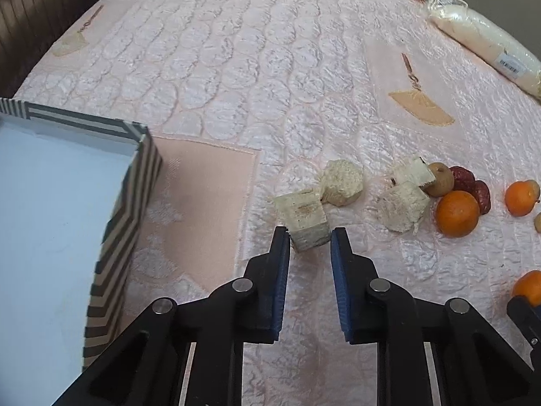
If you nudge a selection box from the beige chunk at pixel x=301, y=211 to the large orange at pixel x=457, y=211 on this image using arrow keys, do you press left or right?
right
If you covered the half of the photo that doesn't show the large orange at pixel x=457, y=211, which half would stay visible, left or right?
right
